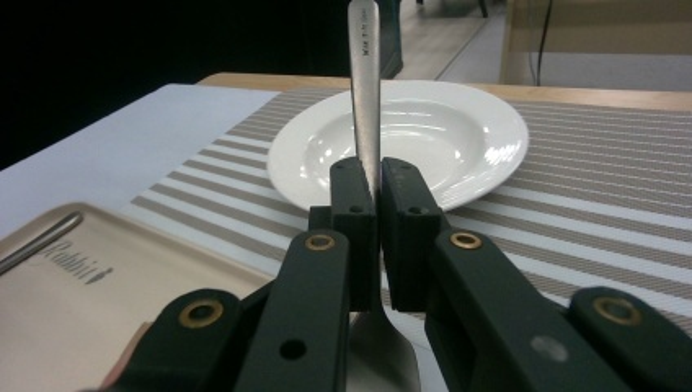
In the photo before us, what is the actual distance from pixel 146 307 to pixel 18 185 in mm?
333

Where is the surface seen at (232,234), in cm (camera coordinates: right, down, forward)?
(-9.2, 3.2, 29.0)

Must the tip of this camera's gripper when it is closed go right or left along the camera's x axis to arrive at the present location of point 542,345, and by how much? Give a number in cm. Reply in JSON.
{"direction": "right", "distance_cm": 1.8}

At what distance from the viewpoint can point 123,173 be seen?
15.87 inches

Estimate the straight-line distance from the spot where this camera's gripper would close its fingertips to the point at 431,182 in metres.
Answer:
0.184

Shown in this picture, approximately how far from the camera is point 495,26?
8.815ft

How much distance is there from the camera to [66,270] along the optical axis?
0.287 metres

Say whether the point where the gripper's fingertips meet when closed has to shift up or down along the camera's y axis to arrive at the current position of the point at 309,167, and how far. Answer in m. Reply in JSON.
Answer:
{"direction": "up", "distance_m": 0.031}

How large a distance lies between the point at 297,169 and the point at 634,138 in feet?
0.938

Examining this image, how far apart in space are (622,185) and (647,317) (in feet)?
0.850

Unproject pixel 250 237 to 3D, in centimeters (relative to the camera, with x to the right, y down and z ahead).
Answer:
(-7.6, 3.4, 28.4)

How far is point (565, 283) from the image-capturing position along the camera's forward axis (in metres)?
0.207

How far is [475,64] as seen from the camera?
2.213m

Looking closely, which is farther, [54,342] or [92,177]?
[92,177]

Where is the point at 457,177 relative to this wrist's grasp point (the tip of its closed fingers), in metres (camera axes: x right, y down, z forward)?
(0.077, -0.021, 0.159)

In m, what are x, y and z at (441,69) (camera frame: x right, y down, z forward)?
(0.610, -0.803, 2.252)

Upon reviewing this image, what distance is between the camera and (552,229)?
9.43 inches

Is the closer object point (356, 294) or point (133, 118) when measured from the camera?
point (356, 294)

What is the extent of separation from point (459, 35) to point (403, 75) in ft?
2.571

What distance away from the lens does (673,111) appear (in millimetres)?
317

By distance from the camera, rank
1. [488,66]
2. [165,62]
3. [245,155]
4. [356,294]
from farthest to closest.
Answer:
[488,66] → [165,62] → [245,155] → [356,294]

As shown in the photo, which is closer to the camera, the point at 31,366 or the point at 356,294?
the point at 356,294

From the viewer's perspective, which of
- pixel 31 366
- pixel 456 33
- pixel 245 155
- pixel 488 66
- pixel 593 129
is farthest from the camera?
pixel 456 33

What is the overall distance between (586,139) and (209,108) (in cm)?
46.1

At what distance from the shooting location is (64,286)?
273 millimetres

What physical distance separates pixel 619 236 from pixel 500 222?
7.1 centimetres

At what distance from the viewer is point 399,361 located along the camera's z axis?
88mm
